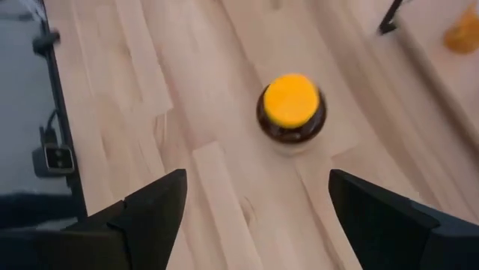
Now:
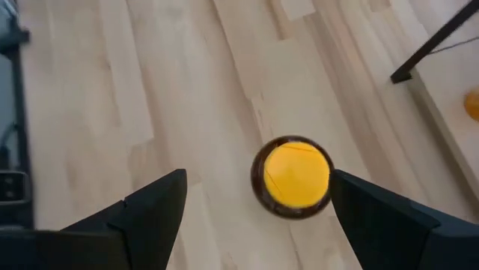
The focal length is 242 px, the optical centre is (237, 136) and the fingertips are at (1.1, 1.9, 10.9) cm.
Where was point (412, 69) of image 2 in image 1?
[394, 15]
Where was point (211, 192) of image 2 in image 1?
[226, 144]
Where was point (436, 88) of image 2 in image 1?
[419, 27]
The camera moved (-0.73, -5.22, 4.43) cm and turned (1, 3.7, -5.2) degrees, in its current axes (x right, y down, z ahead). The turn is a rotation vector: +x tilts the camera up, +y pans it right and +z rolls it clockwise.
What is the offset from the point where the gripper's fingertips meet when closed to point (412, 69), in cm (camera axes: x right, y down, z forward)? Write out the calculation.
Match in image 1: (394, 15)
Lens distortion: small
With the camera's turn undone = (394, 15) rotated by (-1, -3.7, 5.2) degrees = (381, 38)
Parallax in x = 381 - 412 = -31 px
Pixels from centre = 381 - 237 = 144 px
Depth = (focal length * move right - pixels from centre * move ahead) / parallax = (242 * (-0.73) - 144 * 4.43) / (-31) = (-176.66 - 637.92) / (-31) = -814.58 / (-31) = 26.3 cm
Right of the camera ≈ 19.2 cm
Down from the camera ≈ -7.4 cm
Offset = (right, down, depth) - fingertips = (19.2, -7.4, 26.3) - (1.1, 1.9, 10.9) = (18.1, -9.3, 15.4) cm
Would closing now pinch that exact spot? no
